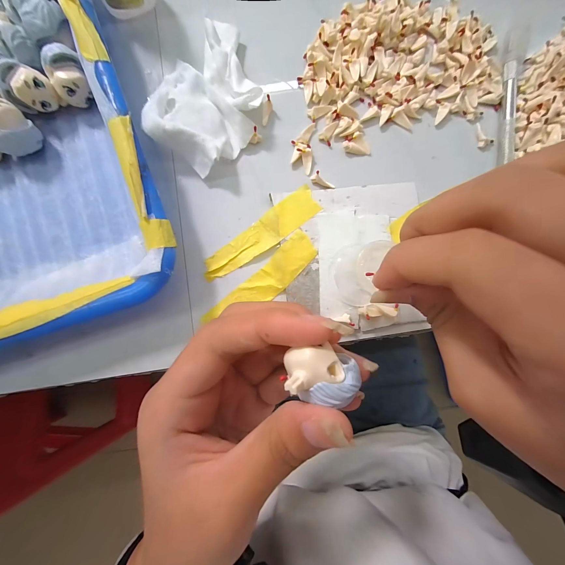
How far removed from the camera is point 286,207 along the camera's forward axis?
0.515ft

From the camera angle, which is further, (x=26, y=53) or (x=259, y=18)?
(x=259, y=18)

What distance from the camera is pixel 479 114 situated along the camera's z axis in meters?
0.168

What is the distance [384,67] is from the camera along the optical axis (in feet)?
0.537

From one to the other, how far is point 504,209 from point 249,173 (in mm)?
136

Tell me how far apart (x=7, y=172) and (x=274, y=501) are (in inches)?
12.10

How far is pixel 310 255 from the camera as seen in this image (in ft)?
0.509

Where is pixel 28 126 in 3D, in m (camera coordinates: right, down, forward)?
(-0.147, -0.090, 0.144)

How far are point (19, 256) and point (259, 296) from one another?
0.147m

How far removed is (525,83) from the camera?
16.9cm

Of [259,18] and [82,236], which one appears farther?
[259,18]

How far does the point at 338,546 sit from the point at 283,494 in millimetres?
54

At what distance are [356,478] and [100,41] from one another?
14.83 inches

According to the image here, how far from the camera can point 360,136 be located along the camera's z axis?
0.531 ft

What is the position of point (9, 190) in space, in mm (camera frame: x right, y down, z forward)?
(-168, -57, 152)

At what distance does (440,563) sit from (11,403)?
622mm

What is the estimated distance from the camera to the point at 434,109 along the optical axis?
0.168 metres

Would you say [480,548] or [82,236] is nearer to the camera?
[82,236]

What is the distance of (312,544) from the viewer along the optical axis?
0.177 metres

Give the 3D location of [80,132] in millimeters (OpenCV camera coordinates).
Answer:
(-128, -95, 157)

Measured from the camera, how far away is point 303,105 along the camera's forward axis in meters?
0.168
